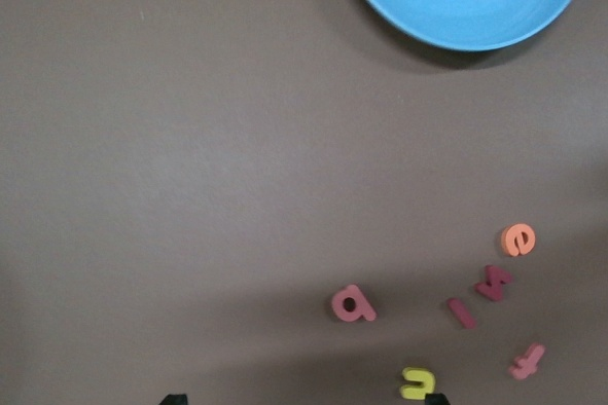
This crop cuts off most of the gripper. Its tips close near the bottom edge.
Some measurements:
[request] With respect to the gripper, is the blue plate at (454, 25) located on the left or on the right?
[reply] Right.
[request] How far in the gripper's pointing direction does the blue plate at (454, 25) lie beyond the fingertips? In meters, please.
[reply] Around 0.149 m.
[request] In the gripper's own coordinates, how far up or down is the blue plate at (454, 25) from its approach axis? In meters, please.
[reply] 0.218 m up.
